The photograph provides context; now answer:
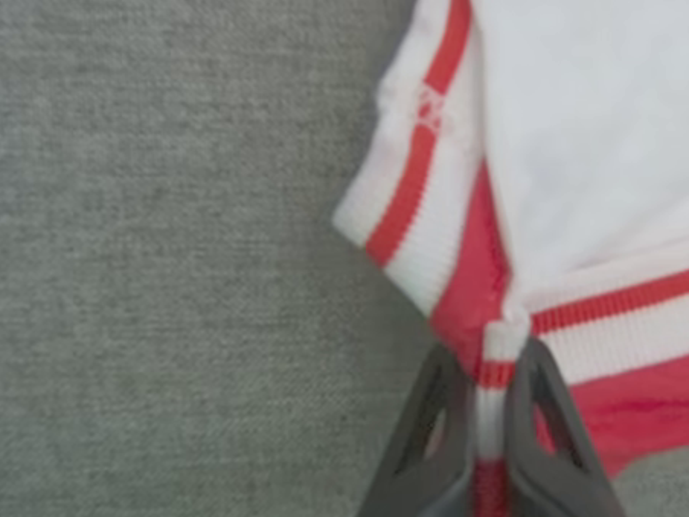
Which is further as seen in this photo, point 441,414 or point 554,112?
point 554,112

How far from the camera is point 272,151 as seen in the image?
4.99 inches

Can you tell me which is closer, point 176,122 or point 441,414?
point 441,414

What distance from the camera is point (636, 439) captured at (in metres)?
0.128

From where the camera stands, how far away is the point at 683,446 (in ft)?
0.433

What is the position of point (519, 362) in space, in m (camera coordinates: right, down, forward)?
(0.022, 0.013, 0.092)

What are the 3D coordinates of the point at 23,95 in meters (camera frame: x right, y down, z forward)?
(-0.048, -0.025, 0.123)

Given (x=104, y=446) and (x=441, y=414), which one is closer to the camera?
(x=441, y=414)

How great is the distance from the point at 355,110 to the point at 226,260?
0.033 metres

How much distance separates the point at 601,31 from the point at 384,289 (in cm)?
5.7

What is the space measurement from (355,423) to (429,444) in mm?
45

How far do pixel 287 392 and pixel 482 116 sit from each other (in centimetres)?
5.6

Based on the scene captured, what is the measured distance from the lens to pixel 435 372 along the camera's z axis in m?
0.093

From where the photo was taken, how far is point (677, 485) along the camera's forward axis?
140 millimetres

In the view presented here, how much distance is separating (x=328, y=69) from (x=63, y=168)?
44 millimetres

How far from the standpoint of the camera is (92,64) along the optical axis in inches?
4.88

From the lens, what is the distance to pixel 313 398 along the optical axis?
0.128 meters

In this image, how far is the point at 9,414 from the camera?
123mm

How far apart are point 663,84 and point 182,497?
4.24 inches

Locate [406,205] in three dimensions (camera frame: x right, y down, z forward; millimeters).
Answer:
(9, -8, 112)

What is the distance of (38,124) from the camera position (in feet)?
0.403
